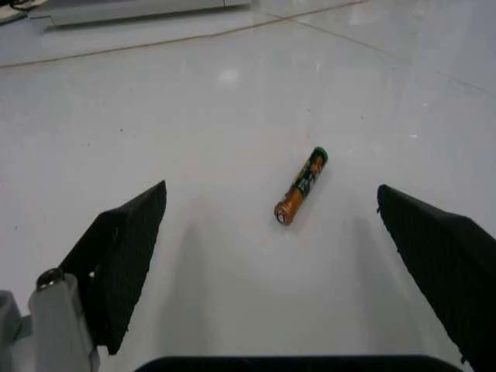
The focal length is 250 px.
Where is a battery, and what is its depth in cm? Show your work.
Position in the image: (301, 185)
Opposite edges: (279, 221), (322, 148)
Size in pixels = √((322 − 279)² + (221 − 148)²) = 85 px
Real size ≈ 4.2 cm
Depth = focal length × real size / size in pixels = 250 × 4.2 / 85 = 12.4 cm
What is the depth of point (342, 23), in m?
0.257
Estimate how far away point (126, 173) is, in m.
0.159
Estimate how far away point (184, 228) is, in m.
0.130
